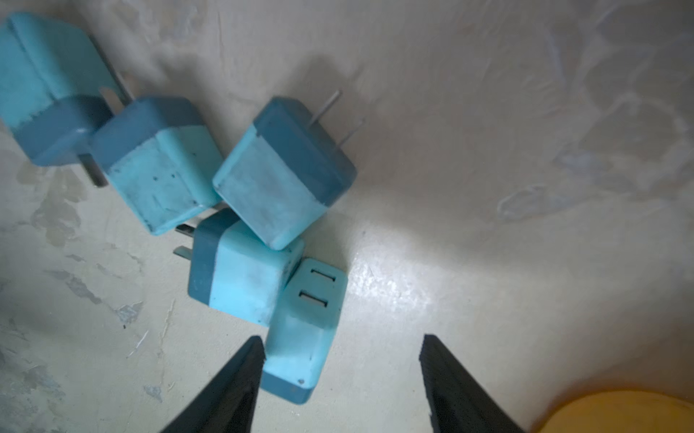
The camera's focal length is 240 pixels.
real distance the surface at [336, 342] to the surface at [367, 156]	10cm.
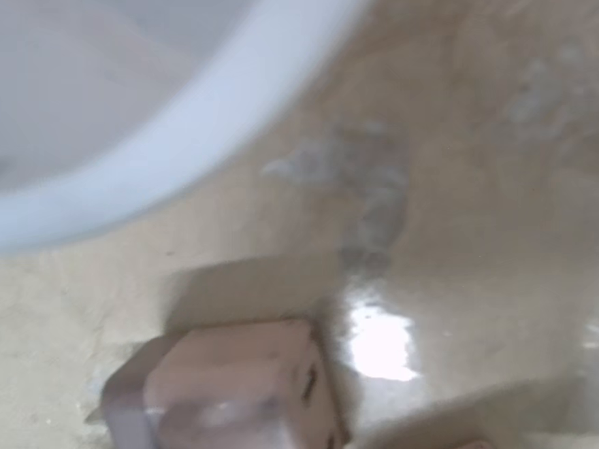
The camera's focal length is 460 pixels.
real distance the surface at [199, 297] to the surface at [512, 124]	8cm.
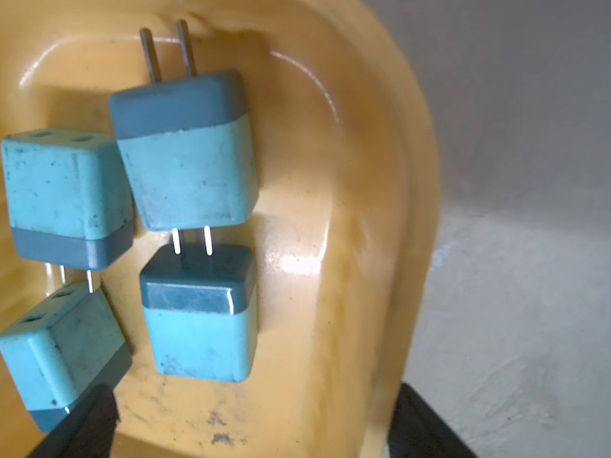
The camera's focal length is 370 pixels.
real distance the surface at [179, 449] to the surface at [356, 241]	15cm.
